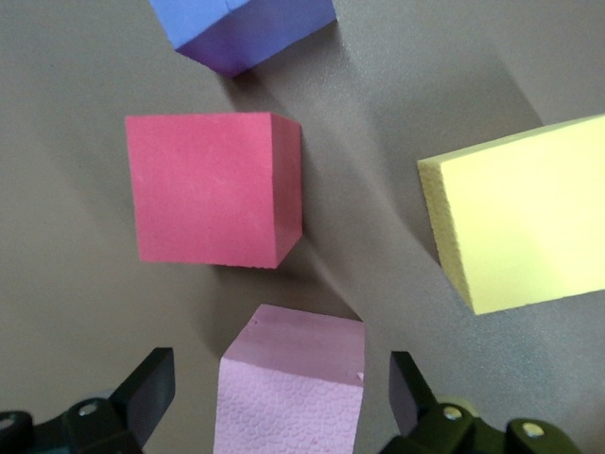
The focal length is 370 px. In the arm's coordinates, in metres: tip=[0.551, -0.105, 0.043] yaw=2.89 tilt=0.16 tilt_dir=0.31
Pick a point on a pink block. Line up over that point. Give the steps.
Pink block: pixel (217, 175)
Going straight down, the gripper lands at: (282, 369)
Error right in the picture ≈ -0.020 m
Error up in the picture ≈ 0.087 m
Picture right, in the arm's axes = (cos(yaw), sin(yaw)) = (cos(2.89), sin(2.89)) = (-0.969, 0.249)
Picture up, in the arm's axes = (-sin(yaw), cos(yaw)) = (-0.249, -0.969)
Move = error right * picture right + error up * picture up = -0.020 * (-0.969, 0.249) + 0.087 * (-0.249, -0.969) = (-0.002, -0.089) m
Target = tip + move = (0.551, -0.105) + (-0.002, -0.089) = (0.549, -0.194) m
Length of the move = sqrt((-0.002)^2 + (-0.089)^2) = 0.089 m
Already lined up (within 0.02 m)? 0.089 >= 0.02, so no
